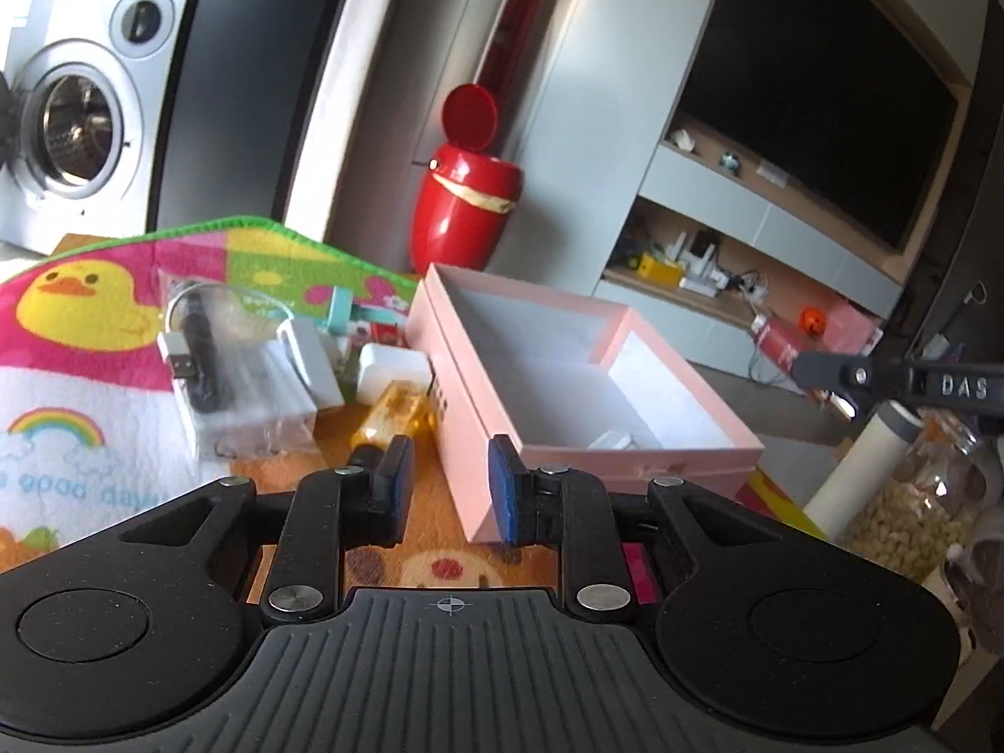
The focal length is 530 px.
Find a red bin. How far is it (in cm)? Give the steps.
Location: (468, 198)
Opposite edges: (426, 173), (518, 199)
Size in the image = √((518 - 426)² + (199 - 173)²) = 96 px
Physical size ≈ 24.0 cm
Distance from the camera = focal length × physical size / size in the image = 530 × 24.0 / 96 = 132.5 cm
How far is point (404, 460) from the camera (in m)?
0.123
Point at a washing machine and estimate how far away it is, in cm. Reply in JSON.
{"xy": [65, 132], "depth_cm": 111.6}
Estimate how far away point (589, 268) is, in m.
1.835
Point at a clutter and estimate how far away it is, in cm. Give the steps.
Location: (383, 365)
Opposite edges: (358, 373), (431, 379)
Size in the image = √((431 - 358)² + (379 - 373)²) = 73 px
Physical size ≈ 4.6 cm
Distance from the camera = focal length × physical size / size in the image = 530 × 4.6 / 73 = 33.4 cm
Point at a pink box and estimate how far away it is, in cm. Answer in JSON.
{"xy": [538, 365], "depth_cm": 44.9}
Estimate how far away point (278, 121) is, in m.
1.120
